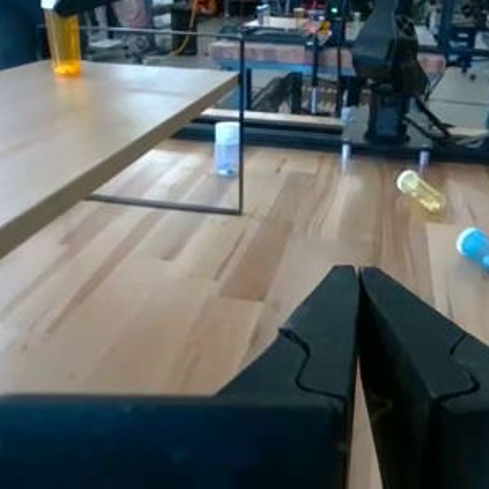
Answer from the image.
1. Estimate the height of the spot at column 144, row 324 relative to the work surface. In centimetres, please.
0.0 centimeters.
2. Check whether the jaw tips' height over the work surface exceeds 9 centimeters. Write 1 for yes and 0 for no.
1.
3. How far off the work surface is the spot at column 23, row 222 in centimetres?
14.4 centimeters.
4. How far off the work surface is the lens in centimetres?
24.5 centimeters.
